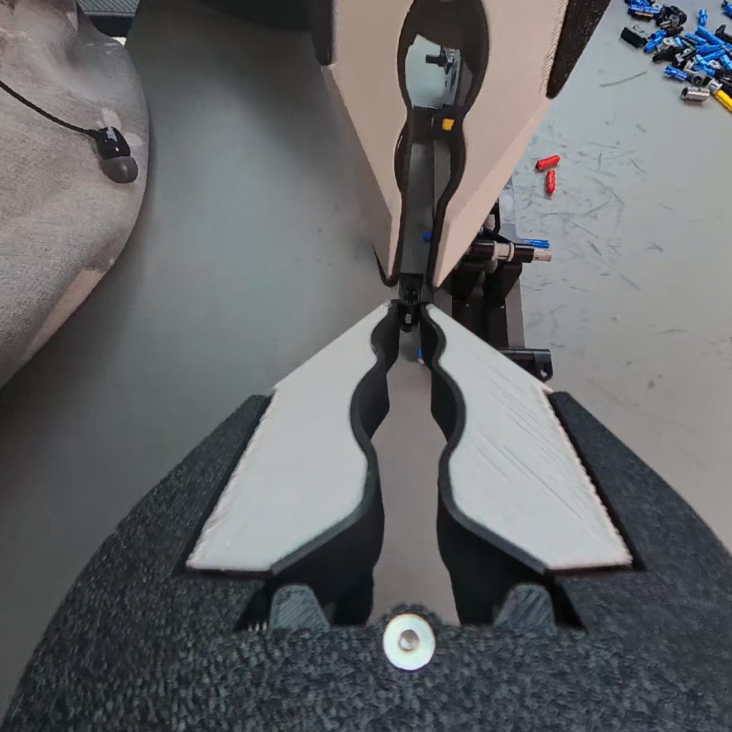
The camera sees the point at <117, 562> at a depth of 7 cm.
The distance between the lens and the point at <383, 94> is 12 cm.
The point at <447, 311> sits deeper in the scene than the point at <227, 458>, by 12 cm.
From the point at <447, 311> to the point at <267, 80> it is 18 cm.
In this photo, of the point at <299, 305> and the point at <267, 80>, the more distant one is the point at <267, 80>.
The depth at the point at <205, 59> is 27 cm.
From the point at <205, 59> to the point at <299, 305> it is 17 cm.
